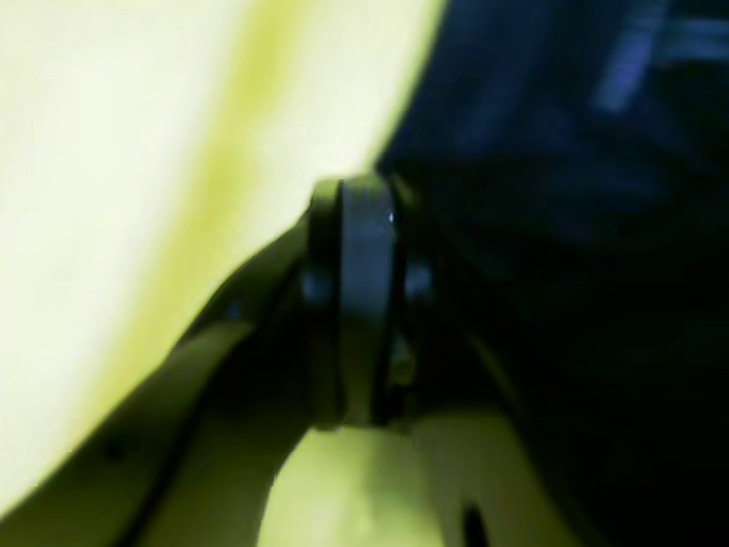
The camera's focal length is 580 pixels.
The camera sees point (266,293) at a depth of 3 in.
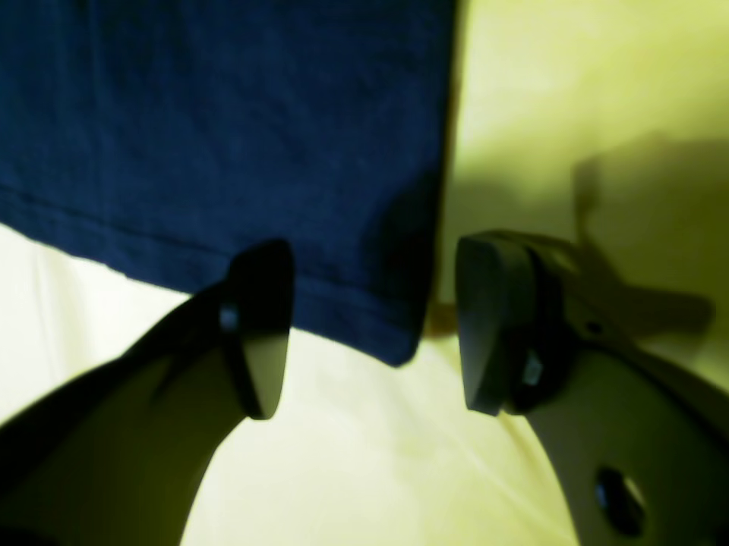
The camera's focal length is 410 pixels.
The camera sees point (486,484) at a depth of 6 in.
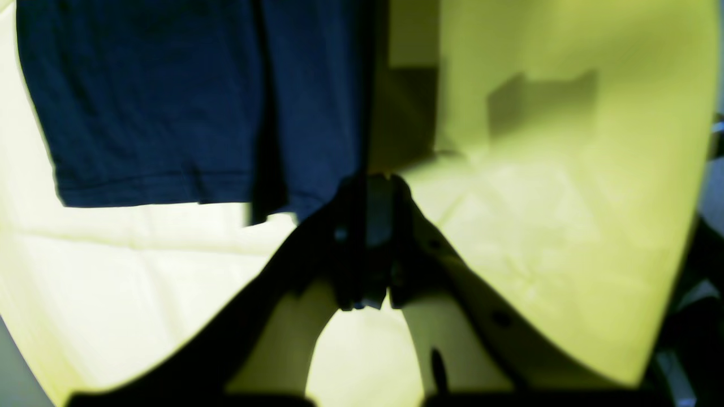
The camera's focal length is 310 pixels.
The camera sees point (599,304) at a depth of 7 in.
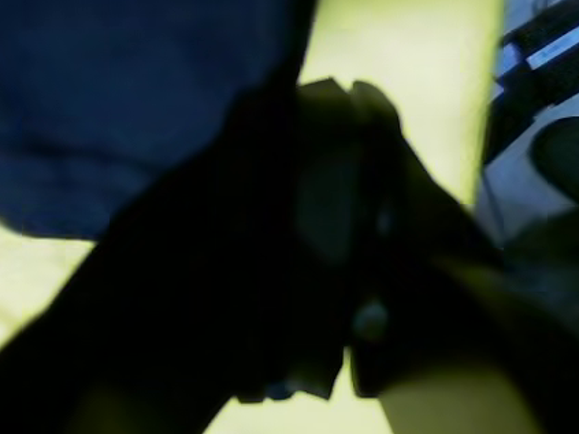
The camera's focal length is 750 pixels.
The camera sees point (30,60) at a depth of 8 in.
